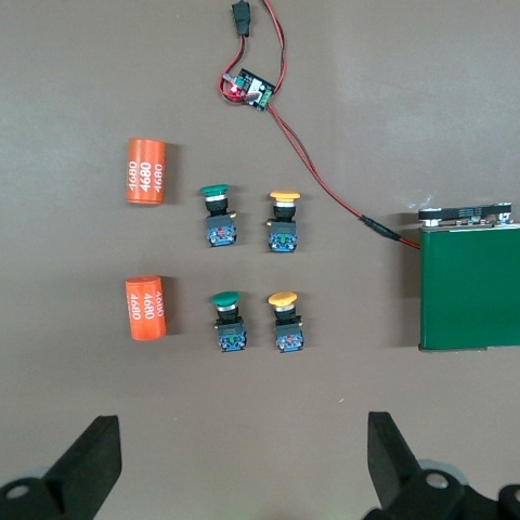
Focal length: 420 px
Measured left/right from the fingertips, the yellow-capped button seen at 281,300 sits 20 mm to the right.
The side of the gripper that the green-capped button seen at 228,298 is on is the left.
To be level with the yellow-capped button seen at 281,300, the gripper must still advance 396 mm.
